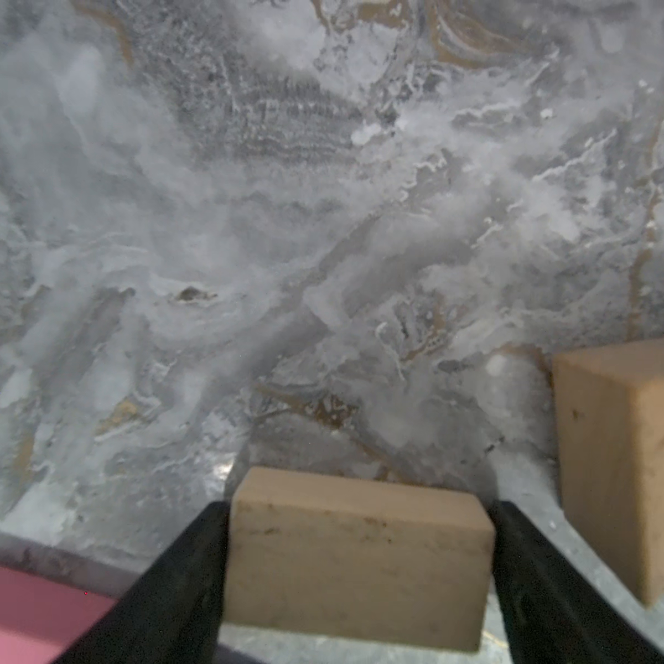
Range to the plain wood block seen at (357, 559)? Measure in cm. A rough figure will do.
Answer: roughly 8 cm
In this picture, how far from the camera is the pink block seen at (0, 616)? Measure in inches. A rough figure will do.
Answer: roughly 3 in
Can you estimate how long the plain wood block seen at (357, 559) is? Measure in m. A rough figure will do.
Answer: roughly 0.06 m
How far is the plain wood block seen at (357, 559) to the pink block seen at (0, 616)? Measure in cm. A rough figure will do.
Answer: roughly 8 cm
